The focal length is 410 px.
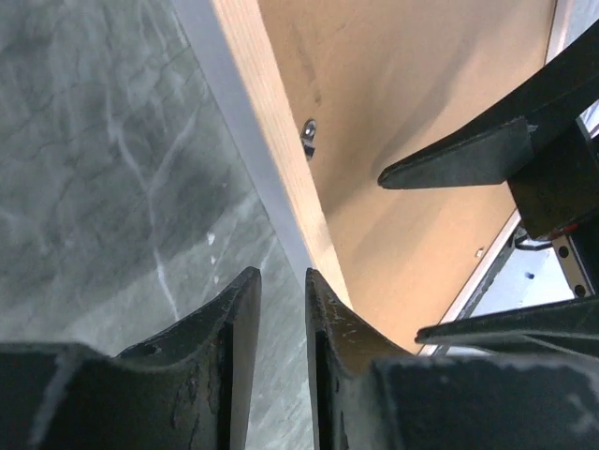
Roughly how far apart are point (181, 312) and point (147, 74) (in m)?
0.09

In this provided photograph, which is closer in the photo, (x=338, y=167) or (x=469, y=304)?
(x=338, y=167)

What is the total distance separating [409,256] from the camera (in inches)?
11.75

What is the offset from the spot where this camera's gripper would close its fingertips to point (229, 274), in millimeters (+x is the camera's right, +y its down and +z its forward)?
(-24, 3, 29)

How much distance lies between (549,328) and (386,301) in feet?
0.52

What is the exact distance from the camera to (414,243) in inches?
11.62

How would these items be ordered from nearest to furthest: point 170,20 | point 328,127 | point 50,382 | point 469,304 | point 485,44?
point 50,382
point 170,20
point 328,127
point 485,44
point 469,304

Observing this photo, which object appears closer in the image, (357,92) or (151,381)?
(151,381)

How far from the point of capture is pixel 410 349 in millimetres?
382

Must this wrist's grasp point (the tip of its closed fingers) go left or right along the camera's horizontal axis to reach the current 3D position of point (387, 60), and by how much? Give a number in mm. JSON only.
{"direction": "right", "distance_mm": 48}

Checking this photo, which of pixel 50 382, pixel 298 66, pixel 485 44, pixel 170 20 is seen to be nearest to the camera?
pixel 50 382

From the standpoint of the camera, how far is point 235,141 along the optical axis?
0.15 meters

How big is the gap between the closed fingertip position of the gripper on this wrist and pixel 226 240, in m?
0.03

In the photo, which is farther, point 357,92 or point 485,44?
point 485,44

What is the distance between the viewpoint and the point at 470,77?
0.26 metres

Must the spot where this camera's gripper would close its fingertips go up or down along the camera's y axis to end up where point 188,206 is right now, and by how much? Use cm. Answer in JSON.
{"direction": "up", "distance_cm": 2.5}

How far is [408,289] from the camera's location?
323mm

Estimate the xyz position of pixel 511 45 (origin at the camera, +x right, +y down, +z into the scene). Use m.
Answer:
(0.154, -0.130, 0.292)

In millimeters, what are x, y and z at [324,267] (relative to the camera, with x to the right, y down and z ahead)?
(12, 21, 196)

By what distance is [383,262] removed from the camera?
0.27 meters

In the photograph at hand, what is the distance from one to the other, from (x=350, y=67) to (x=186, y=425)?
15.3 centimetres

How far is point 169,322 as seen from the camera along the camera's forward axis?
0.16m

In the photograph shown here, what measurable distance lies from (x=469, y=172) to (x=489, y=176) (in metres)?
0.02

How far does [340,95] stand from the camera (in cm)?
17.3

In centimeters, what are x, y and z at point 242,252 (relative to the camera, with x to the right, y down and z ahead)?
(-2.5, 1.2, 17.9)

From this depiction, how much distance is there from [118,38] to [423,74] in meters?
0.16

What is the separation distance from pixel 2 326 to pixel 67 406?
4.21 inches
